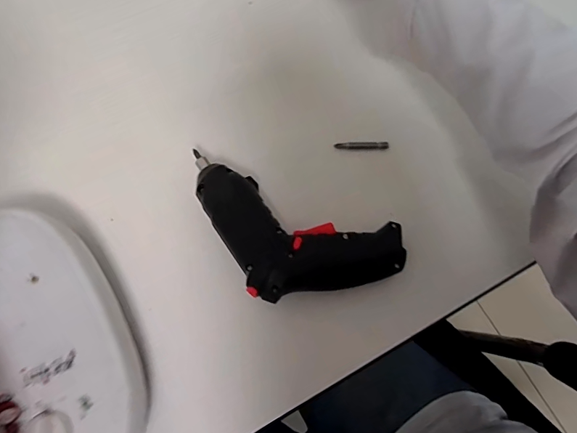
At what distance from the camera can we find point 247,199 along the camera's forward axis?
32.9cm

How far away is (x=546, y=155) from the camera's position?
27.6cm

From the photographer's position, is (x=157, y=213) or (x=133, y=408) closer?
(x=133, y=408)

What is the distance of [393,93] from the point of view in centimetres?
38.9

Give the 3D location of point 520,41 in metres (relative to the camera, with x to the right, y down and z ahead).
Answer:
(0.143, -0.108, 0.264)

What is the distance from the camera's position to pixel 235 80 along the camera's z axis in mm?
397

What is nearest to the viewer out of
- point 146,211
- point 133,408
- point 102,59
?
point 133,408

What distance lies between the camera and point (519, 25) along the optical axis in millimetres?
264

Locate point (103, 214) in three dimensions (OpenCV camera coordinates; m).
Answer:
(-0.157, -0.002, 0.354)

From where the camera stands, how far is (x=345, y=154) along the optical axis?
0.376m

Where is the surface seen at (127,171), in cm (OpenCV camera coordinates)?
(-14.2, -4.0, 36.9)

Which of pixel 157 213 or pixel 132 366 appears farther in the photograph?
pixel 157 213

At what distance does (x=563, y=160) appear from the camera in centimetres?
26.9

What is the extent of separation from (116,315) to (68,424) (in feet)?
0.243

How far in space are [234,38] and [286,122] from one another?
10.6 cm

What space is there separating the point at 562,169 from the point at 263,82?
25.2 centimetres

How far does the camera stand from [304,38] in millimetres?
412

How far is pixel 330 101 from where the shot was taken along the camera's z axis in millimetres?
387

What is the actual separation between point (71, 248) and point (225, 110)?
0.178 m

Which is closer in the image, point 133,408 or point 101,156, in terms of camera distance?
point 133,408

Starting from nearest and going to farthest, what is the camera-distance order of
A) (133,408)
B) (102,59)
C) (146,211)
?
(133,408) → (146,211) → (102,59)

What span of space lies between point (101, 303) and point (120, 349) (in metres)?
0.036

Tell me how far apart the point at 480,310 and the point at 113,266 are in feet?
3.208
